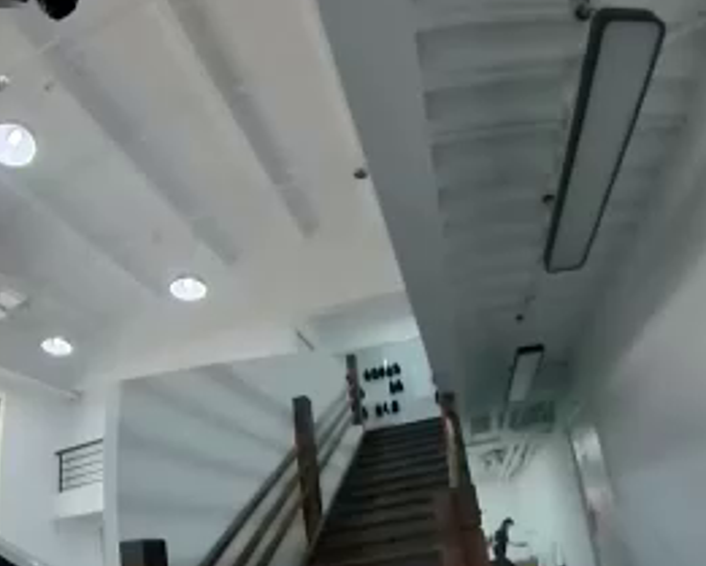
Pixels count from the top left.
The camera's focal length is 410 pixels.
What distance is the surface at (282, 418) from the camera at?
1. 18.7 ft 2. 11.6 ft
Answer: 2
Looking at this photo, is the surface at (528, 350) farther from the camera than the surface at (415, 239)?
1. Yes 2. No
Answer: 1
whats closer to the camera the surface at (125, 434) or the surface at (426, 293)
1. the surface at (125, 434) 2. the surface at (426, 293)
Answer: 1
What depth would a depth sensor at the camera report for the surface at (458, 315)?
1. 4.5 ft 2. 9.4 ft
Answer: 2
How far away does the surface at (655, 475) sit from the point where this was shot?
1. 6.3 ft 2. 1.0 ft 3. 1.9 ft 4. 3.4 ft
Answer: 1
